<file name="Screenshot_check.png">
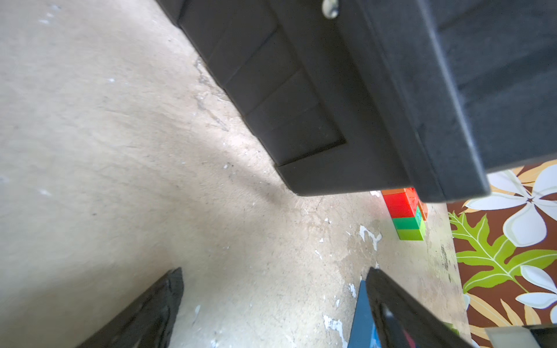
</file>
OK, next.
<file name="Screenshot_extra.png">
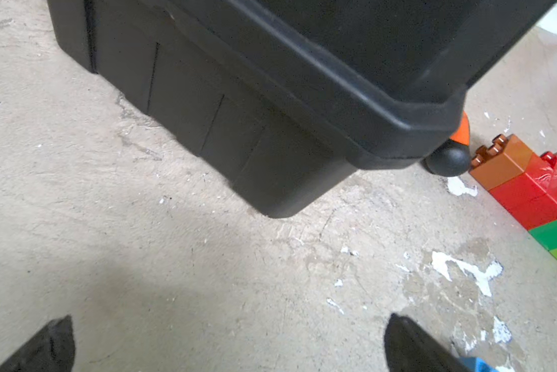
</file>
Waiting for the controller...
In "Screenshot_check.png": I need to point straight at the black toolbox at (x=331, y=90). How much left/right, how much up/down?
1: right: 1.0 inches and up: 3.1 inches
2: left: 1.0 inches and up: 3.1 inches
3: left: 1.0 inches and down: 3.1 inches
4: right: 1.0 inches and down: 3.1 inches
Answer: 1: right: 1.0 inches and up: 3.1 inches
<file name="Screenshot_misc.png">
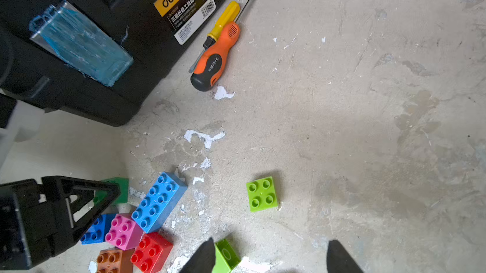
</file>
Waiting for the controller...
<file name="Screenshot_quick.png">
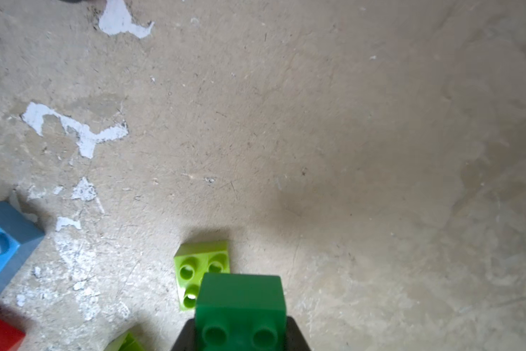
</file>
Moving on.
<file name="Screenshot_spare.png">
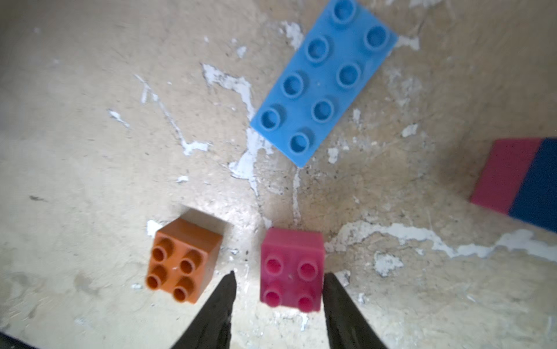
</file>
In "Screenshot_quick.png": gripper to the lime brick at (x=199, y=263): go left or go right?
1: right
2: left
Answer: 2: left
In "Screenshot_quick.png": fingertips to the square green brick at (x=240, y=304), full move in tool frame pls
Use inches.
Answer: right: 0.0 inches, up: 0.7 inches and back: 0.1 inches
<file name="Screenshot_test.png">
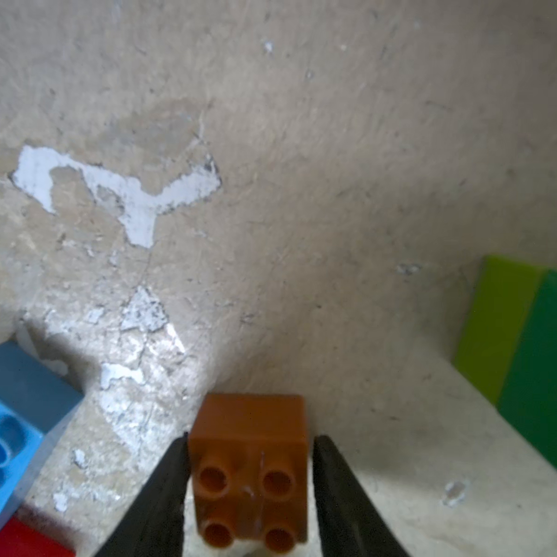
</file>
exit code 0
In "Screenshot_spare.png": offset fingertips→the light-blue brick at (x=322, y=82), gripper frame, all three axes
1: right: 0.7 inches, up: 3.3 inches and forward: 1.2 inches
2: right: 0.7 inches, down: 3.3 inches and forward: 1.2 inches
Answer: 1: right: 0.7 inches, up: 3.3 inches and forward: 1.2 inches
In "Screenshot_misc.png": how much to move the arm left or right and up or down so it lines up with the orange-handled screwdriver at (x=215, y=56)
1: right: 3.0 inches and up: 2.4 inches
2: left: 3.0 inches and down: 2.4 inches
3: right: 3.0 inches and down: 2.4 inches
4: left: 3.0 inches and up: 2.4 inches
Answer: 4: left: 3.0 inches and up: 2.4 inches
